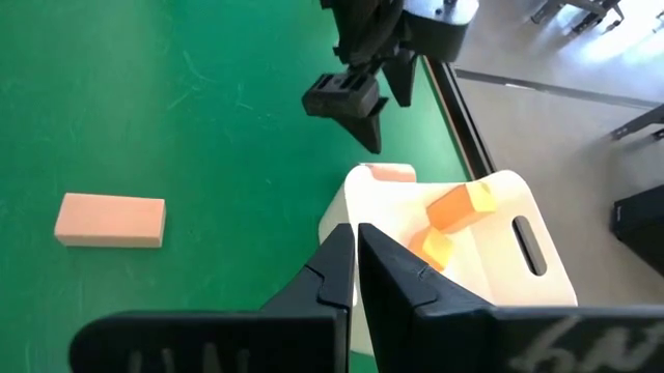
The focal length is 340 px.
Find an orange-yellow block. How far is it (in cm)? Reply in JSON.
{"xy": [467, 203], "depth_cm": 30.8}
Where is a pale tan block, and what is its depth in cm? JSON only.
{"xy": [102, 221], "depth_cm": 22.3}
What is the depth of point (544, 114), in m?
2.228
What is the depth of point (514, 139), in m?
1.977
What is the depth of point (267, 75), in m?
0.368
